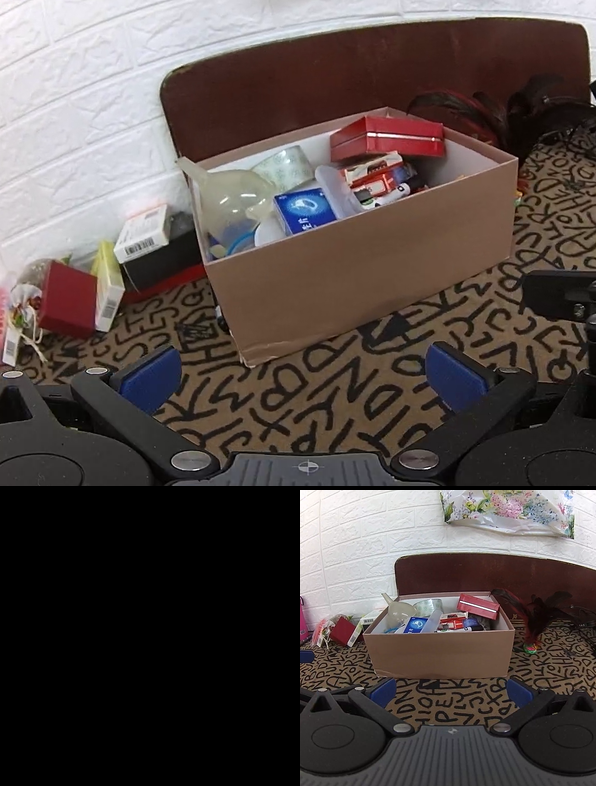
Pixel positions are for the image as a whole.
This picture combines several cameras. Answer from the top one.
Q1. I'd like the distance from the camera to the white carton near 141,234. (in centimetres) Answer in JSON.
A1. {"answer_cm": 44.0}

Q2. Length of the straight line joining the white carton near 141,234 and the lettered cloth near 342,401 in centimetres? Answer in JSON.
A2. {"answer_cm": 30.1}

Q3. Along the viewing direction, how far away is the lettered cloth near 342,401 in centimetres? Answer in JSON.
A3. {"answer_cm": 29.0}

Q4. What is the depth value of point 554,233 in centimetres? Answer in JSON.
A4. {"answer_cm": 40.0}

Q5. am i right that point 535,130 is further from camera than point 257,309
Answer in JSON.
A5. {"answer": true}

